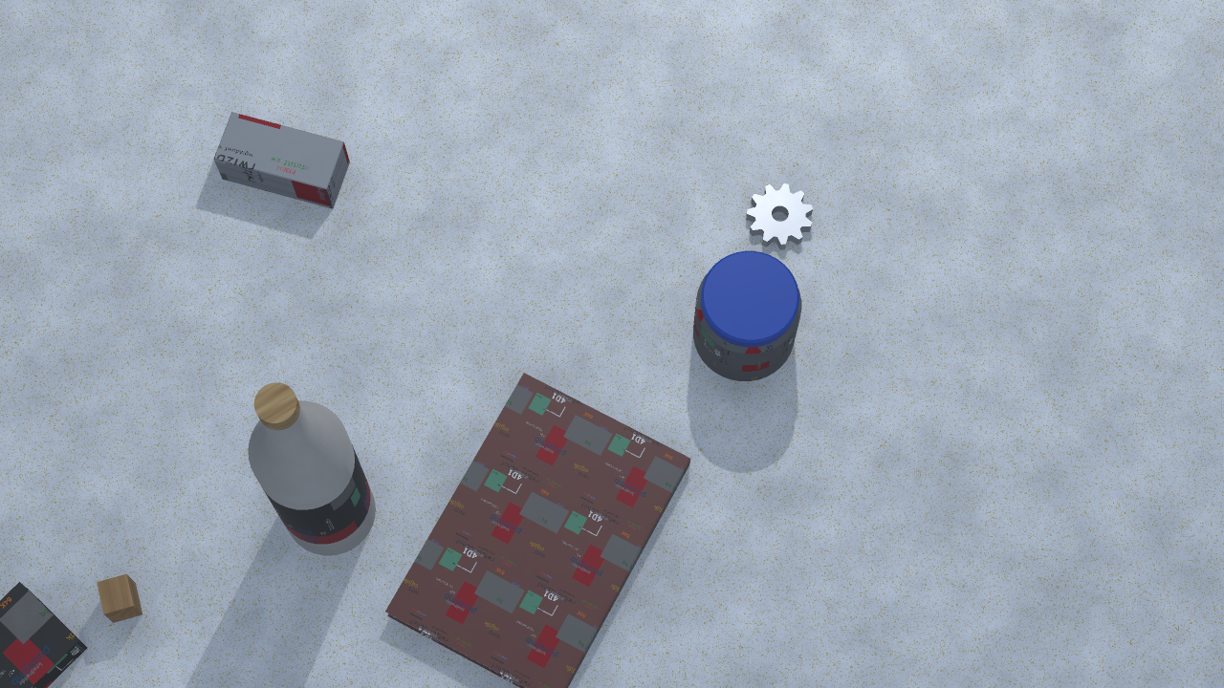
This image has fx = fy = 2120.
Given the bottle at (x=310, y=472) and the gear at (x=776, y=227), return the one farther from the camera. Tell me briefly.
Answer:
the gear
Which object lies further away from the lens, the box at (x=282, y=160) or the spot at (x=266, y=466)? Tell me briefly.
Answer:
My answer is the box at (x=282, y=160).
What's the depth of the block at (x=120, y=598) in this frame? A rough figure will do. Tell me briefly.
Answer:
Its depth is about 1.7m.
